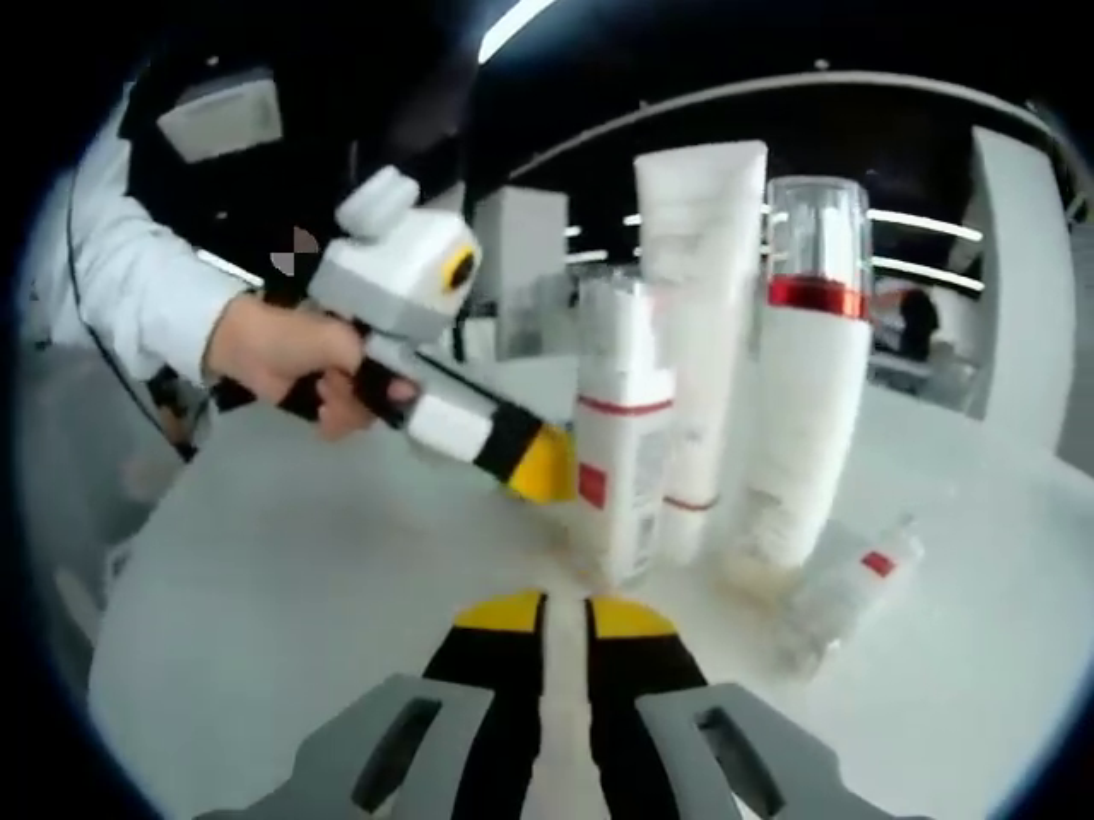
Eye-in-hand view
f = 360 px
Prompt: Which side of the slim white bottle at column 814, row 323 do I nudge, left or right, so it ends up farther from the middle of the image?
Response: Left

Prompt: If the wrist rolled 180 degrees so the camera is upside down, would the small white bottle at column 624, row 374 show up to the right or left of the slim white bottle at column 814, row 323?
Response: Right

